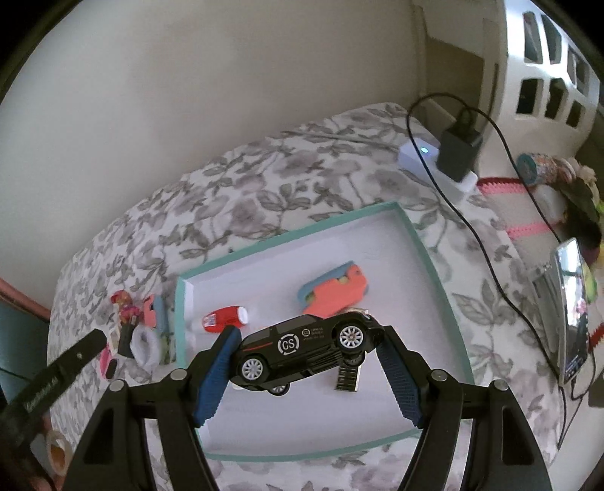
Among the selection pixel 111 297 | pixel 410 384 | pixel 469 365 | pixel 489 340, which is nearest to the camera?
pixel 410 384

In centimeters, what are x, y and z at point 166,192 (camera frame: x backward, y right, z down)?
(-43.3, -31.2, -16.3)

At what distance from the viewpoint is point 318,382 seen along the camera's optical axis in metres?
0.21

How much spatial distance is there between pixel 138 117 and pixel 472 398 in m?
0.61

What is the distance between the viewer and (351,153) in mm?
333

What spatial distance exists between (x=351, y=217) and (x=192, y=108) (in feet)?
1.33

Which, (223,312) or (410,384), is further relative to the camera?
(223,312)

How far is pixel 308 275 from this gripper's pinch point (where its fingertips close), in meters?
0.13

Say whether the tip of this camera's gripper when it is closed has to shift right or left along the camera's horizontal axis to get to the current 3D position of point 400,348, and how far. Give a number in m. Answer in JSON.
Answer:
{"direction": "right", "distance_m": 0.037}

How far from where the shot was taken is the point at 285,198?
0.32 metres

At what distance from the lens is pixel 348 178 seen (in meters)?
0.31

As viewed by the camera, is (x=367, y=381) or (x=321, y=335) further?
(x=367, y=381)

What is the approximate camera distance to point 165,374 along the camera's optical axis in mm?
253

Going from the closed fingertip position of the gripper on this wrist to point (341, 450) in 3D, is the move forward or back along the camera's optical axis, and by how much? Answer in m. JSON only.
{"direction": "forward", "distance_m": 0.027}

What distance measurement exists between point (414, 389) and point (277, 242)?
224 millimetres

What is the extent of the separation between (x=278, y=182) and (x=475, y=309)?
1.045 feet

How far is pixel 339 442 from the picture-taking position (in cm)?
17.6

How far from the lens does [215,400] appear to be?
7.2 cm

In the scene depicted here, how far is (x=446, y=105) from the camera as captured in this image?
1.069 ft

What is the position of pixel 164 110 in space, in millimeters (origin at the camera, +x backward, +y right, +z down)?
(-334, -295, -324)

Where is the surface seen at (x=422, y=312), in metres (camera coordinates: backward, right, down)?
(-0.211, 0.117, 0.047)

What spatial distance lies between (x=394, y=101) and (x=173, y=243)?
1.808 ft

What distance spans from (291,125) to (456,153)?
1.185 feet

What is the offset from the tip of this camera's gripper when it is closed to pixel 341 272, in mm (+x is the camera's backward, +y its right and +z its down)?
(-102, 34, -30)

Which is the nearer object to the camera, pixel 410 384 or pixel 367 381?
pixel 410 384

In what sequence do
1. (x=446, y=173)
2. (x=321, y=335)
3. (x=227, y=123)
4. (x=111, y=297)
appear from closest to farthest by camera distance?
(x=321, y=335) → (x=446, y=173) → (x=111, y=297) → (x=227, y=123)

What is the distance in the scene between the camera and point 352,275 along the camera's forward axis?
0.741 ft
